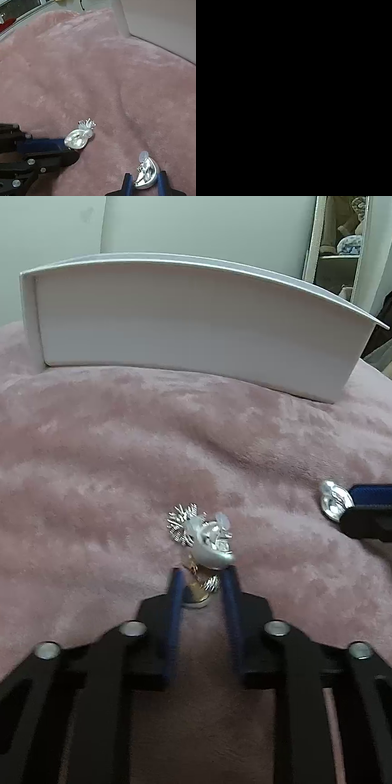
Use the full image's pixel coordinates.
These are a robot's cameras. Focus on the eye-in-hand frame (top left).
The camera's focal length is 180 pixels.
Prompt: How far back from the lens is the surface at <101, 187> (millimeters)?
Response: approx. 125 millimeters

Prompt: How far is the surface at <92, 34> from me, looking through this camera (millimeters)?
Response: approx. 371 millimeters

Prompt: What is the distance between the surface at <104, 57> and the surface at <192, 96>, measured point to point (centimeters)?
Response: approx. 14.1 centimeters

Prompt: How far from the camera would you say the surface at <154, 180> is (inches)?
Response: approx. 4.2 inches

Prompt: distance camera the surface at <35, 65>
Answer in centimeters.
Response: approx. 37.6 centimeters

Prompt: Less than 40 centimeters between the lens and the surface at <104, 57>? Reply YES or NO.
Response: YES

